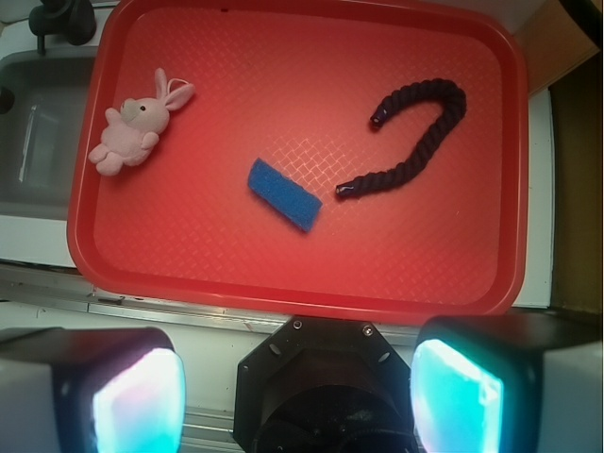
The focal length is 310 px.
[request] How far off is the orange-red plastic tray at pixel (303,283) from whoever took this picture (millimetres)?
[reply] 288
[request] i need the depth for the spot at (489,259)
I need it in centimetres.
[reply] 28.7
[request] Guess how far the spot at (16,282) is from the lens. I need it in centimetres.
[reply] 30.1
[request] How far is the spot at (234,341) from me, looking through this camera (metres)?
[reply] 0.289
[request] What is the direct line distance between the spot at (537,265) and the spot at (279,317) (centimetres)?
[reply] 25.6
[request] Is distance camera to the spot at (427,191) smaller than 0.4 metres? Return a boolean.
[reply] true
